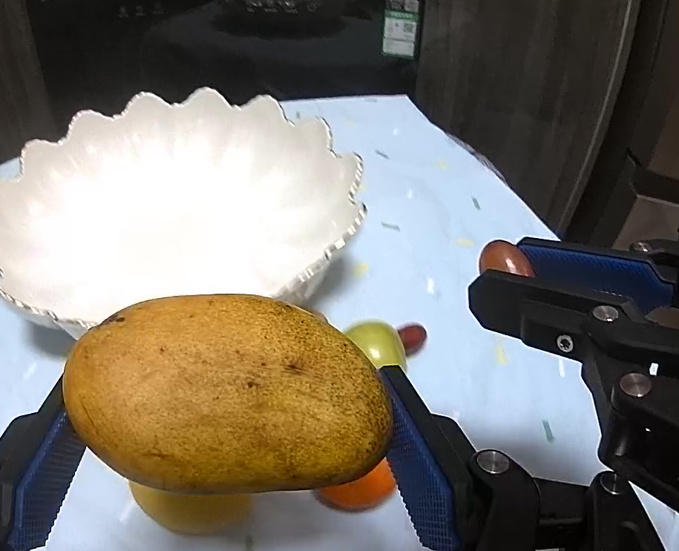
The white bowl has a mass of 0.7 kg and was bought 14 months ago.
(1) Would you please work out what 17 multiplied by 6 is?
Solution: It's 102.
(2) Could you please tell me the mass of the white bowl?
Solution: The white bowl has a mass of 0.7 kg.
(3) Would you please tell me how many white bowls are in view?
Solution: Just one bowl.
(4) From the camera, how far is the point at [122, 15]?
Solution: ~515 mm
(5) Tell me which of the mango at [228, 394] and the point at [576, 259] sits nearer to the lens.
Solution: the mango at [228, 394]
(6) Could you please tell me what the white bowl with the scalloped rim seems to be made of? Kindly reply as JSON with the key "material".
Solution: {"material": "ceramic"}
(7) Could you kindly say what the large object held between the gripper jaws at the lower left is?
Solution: A mango.
